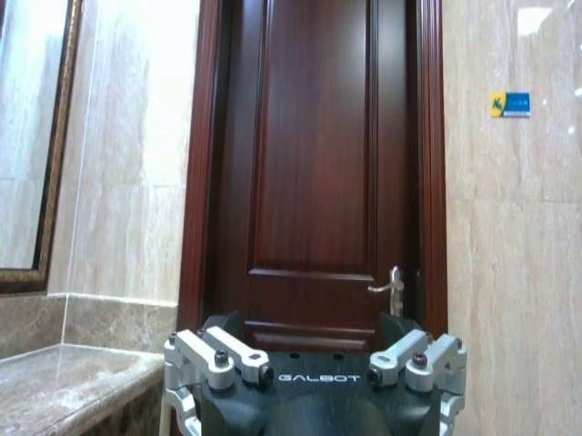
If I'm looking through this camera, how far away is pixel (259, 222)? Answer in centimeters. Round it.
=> Somewhere near 105 centimeters.
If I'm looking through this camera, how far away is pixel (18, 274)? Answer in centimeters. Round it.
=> Close to 79 centimeters.
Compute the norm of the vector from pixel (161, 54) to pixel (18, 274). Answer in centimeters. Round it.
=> About 67 centimeters.
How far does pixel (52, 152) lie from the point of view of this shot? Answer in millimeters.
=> Maybe 910 millimeters.
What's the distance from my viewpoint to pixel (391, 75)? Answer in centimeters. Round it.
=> Pixel (391, 75) sits about 109 centimeters away.
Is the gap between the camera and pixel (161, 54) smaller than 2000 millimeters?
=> Yes.
